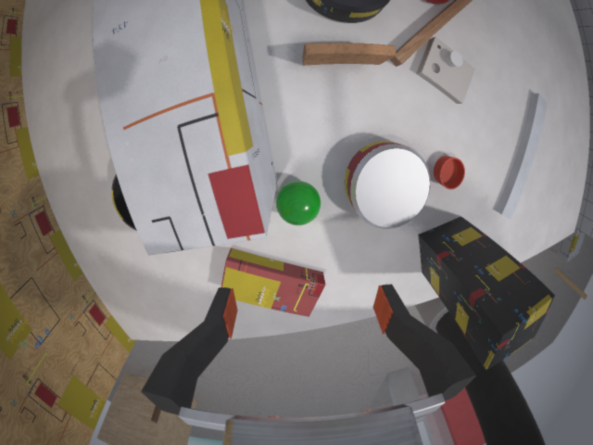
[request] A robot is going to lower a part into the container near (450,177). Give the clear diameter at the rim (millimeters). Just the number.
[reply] 34
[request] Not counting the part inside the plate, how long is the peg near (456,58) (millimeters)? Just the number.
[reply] 11
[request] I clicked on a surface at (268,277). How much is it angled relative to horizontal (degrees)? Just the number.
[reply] 1
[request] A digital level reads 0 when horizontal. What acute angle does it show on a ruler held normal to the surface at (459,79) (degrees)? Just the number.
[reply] 90
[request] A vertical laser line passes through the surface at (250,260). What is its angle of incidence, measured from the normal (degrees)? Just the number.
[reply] 89
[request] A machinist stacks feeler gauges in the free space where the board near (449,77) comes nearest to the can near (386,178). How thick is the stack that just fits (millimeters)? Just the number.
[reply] 79
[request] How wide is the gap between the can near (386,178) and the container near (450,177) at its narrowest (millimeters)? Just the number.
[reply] 22
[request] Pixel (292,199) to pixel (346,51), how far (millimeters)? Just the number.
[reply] 134
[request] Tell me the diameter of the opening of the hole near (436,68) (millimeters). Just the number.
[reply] 11
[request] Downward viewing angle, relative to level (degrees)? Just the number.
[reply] 65
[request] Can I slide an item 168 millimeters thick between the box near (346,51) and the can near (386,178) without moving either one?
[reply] No.
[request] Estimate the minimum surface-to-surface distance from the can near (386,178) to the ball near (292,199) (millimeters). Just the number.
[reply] 27
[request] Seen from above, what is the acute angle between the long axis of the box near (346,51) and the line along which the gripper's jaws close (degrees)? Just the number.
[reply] 6
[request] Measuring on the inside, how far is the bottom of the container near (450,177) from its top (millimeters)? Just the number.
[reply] 12
